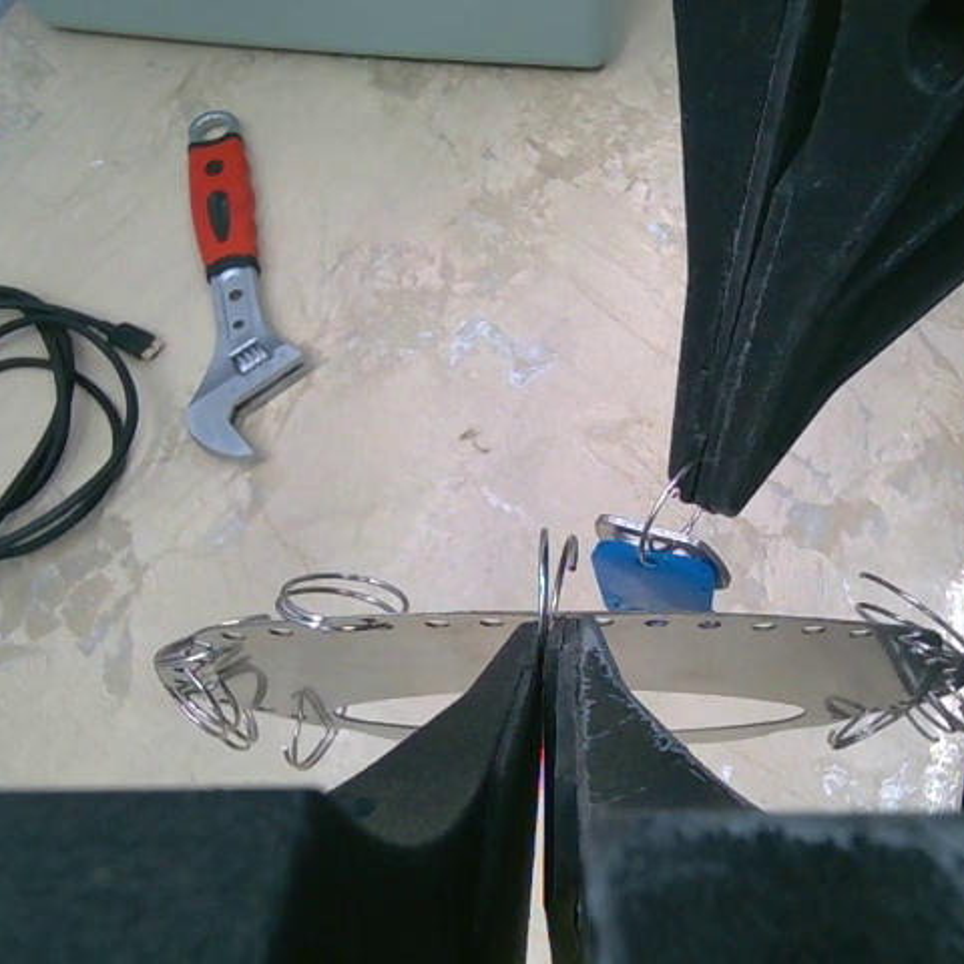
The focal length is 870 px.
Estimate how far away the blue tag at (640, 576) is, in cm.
15.2
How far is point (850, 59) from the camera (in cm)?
9.4
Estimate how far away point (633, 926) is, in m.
0.032
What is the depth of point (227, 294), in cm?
47.2
